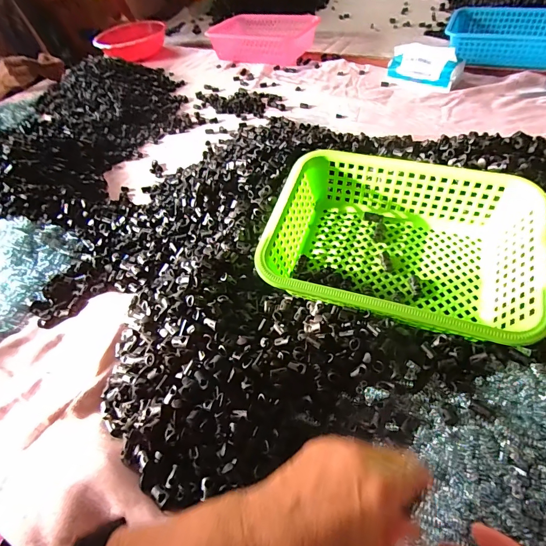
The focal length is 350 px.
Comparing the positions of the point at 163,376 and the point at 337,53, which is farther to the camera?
the point at 337,53

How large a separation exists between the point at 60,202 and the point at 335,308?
1.651ft

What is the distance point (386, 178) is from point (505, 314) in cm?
22.1

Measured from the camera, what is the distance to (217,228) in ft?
1.726

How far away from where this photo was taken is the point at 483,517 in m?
0.293

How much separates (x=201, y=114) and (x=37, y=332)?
63.7 cm

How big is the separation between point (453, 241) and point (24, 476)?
557 millimetres

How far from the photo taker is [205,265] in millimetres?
464

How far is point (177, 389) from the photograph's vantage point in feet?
1.192

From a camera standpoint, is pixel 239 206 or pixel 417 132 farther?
pixel 417 132

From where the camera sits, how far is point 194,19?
1454mm

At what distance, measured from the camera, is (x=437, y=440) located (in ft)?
1.087

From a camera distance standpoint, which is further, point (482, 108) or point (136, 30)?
point (136, 30)

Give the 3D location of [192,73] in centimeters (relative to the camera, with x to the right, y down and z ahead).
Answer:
(-24.7, -60.7, 107.5)

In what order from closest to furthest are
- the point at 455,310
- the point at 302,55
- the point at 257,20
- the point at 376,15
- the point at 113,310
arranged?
the point at 455,310 < the point at 113,310 < the point at 302,55 < the point at 257,20 < the point at 376,15

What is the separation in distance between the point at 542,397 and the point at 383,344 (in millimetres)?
152

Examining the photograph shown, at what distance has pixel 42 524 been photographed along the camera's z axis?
31.5 cm

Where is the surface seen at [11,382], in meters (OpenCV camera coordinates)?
(-0.315, 0.132, 0.424)

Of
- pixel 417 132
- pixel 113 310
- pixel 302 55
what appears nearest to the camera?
pixel 113 310

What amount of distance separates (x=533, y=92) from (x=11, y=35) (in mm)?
1552

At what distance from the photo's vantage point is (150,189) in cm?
67.6

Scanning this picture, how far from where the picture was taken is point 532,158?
558mm

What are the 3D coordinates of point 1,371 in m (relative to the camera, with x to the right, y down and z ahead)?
(-0.337, 0.122, 0.437)
